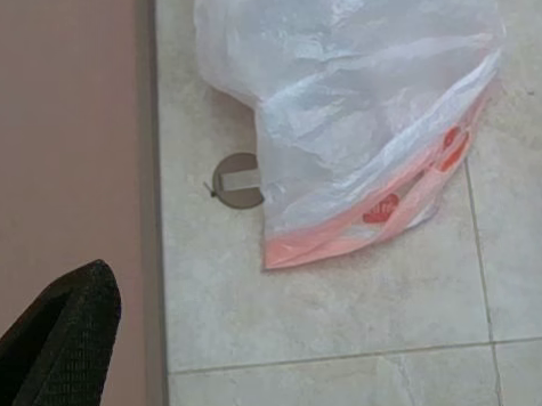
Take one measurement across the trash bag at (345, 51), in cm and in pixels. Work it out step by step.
Real size ≈ 26.2 cm
Opposite edges: (224, 91), (494, 2)
Apparent size = √((494 − 224)² + (91 − 2)²) = 284 px
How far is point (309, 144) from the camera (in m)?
0.639
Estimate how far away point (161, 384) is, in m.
0.637
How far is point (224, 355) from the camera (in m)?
0.669
